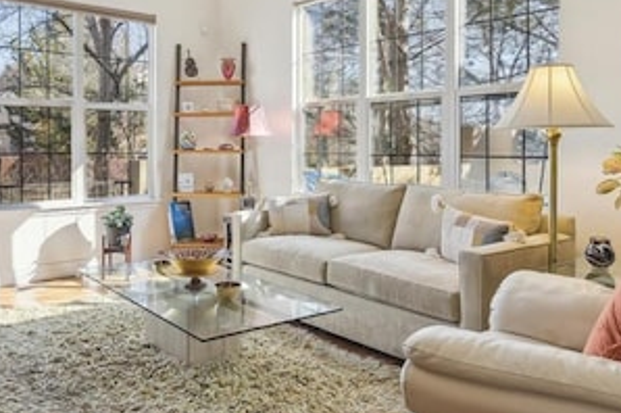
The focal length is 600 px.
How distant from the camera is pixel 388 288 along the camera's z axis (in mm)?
3034

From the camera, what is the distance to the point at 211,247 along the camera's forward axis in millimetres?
5084

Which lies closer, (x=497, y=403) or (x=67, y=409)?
(x=497, y=403)

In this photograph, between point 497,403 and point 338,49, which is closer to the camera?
point 497,403

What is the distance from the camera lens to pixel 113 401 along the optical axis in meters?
2.44

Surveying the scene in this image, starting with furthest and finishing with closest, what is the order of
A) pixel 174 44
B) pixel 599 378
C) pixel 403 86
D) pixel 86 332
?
pixel 174 44 → pixel 403 86 → pixel 86 332 → pixel 599 378

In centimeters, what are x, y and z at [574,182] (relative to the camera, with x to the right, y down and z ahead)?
(138, -14, 334)

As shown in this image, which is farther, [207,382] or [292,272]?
[292,272]

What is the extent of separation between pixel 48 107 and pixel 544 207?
12.0 ft

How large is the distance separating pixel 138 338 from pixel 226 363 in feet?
1.99

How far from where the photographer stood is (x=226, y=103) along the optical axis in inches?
214

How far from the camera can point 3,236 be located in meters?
4.29

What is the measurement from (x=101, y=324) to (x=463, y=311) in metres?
1.98

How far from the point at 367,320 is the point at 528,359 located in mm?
1713

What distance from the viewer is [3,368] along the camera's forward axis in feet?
8.91

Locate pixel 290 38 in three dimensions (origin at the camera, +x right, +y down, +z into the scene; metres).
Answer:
(-0.18, -1.41, 4.88)

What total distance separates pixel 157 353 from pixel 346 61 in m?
2.66

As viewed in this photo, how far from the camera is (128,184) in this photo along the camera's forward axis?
203 inches

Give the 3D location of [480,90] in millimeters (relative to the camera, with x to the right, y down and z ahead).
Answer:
(1019, -721, 3735)

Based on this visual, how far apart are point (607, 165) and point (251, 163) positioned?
3.19 metres

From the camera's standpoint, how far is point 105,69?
4910 millimetres

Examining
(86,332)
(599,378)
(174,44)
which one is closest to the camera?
(599,378)

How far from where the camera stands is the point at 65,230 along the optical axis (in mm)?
4634
